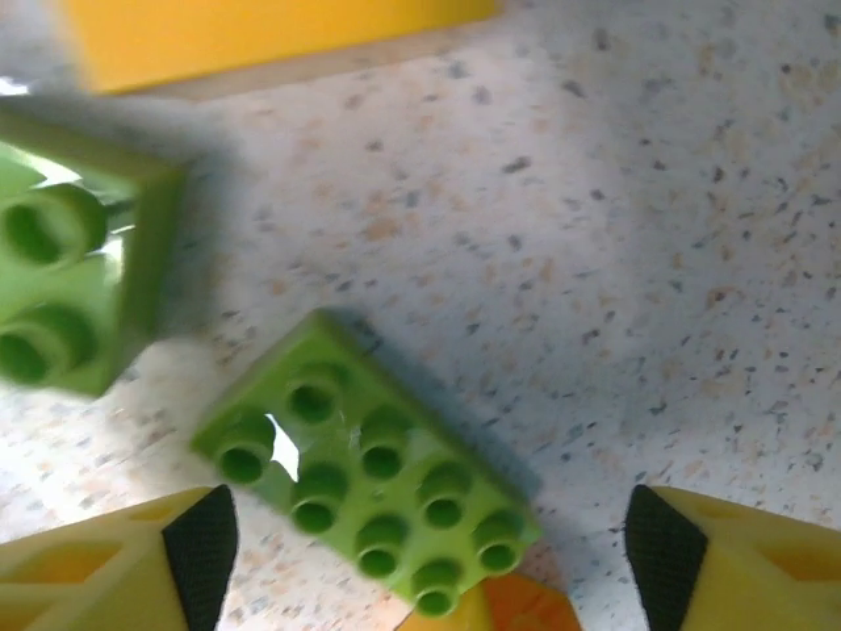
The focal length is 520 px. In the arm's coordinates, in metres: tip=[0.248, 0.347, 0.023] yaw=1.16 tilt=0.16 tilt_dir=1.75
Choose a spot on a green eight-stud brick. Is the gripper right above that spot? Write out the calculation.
Green eight-stud brick: at (375, 480)
Where the gripper would land: (430, 511)
Error right in the image ≈ -0.009 m
Error up in the image ≈ 0.009 m
Image right, in the arm's axes = (cos(yaw), sin(yaw)) = (cos(1.16), sin(1.16)) = (0.399, 0.917)
Image up, in the arm's axes = (-sin(yaw), cos(yaw)) = (-0.917, 0.399)
Move = error right × image right + error up × image up = -0.009 × (0.399, 0.917) + 0.009 × (-0.917, 0.399) = (-0.012, -0.005) m
Goal = tip + move = (0.248, 0.347) + (-0.012, -0.005) = (0.236, 0.342) m
Distance to move = √((-0.012)² + (-0.005)²) = 0.013 m
Lined up (within 0.02 m)? 0.013 < 0.02, so yes
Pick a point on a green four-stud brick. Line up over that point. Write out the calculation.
Green four-stud brick: at (66, 283)
Where the gripper would land: (430, 511)
Error right in the image ≈ -0.046 m
Error up in the image ≈ 0.048 m
Image right, in the arm's axes = (cos(yaw), sin(yaw)) = (cos(1.16), sin(1.16)) = (0.399, 0.917)
Image up, in the arm's axes = (-sin(yaw), cos(yaw)) = (-0.917, 0.399)
Move = error right × image right + error up × image up = -0.046 × (0.399, 0.917) + 0.048 × (-0.917, 0.399) = (-0.062, -0.023) m
Goal = tip + move = (0.248, 0.347) + (-0.062, -0.023) = (0.186, 0.324) m
Distance to move = √((-0.062)² + (-0.023)²) = 0.066 m
Already lined up (within 0.02 m)? 0.066 ≥ 0.02, so no
